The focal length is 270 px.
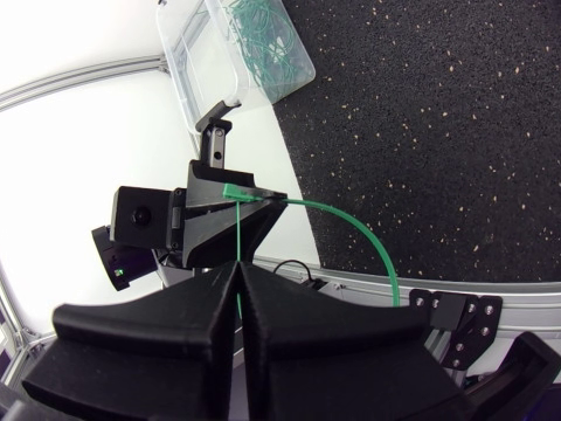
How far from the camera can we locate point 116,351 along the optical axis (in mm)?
35

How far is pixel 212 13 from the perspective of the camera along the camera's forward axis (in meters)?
0.26

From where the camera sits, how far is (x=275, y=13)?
0.35 m

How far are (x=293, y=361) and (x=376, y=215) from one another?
1.328ft

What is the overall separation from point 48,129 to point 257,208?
0.79 m

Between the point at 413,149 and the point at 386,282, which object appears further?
the point at 386,282

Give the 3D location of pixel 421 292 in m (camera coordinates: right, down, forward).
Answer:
(0.219, 0.126, 0.353)

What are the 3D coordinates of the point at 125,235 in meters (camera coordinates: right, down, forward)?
(-0.112, 0.020, 0.170)

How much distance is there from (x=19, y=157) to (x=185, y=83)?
567mm

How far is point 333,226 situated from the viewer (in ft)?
1.63

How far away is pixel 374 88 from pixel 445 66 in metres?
0.12

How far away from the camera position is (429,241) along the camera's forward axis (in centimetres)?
35.1

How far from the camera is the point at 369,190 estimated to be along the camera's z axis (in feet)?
1.34

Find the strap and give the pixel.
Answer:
(239, 239)

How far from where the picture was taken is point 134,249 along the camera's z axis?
22.5 cm

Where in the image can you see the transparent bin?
[235,48]

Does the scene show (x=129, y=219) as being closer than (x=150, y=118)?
Yes

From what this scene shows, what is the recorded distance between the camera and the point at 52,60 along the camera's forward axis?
419mm

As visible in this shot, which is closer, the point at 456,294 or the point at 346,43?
the point at 456,294
